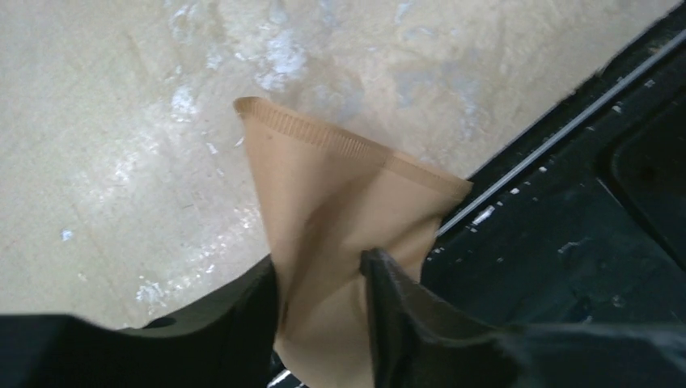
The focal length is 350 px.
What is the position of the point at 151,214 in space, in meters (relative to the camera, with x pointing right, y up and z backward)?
(-0.087, -0.008, -0.153)

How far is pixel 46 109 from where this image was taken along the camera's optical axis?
0.490ft

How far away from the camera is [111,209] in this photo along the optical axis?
0.504 ft

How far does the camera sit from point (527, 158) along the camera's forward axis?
0.469 feet

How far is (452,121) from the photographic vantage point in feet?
0.473

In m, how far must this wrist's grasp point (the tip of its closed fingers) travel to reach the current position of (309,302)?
0.022

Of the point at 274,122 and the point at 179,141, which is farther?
the point at 179,141

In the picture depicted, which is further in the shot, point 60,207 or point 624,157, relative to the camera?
point 60,207

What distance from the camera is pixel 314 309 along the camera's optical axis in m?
0.141

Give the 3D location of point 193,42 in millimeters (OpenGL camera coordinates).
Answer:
(-65, 65, -144)

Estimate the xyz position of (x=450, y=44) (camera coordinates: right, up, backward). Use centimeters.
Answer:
(4.2, 6.2, -14.1)

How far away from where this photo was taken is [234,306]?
8.2 cm

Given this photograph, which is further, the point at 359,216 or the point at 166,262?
the point at 166,262

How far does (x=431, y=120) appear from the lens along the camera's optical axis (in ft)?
0.473

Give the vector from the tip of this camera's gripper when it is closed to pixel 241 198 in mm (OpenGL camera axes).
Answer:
(-38, 24, -3)

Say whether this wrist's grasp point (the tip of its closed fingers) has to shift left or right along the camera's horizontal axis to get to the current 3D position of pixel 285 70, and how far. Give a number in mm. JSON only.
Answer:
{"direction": "left", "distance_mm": 18}

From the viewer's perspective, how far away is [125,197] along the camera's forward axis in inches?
6.01

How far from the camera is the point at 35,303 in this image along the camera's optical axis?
16.0cm

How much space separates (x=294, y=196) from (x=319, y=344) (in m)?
0.063

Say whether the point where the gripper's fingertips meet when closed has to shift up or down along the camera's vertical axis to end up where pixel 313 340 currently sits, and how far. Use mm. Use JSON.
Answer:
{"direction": "down", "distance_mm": 34}

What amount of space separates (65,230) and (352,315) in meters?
0.134

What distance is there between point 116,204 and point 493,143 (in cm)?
16.6

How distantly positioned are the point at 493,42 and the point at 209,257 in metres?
0.152

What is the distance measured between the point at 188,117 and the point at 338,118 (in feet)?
0.211

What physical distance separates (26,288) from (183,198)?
8.8 centimetres
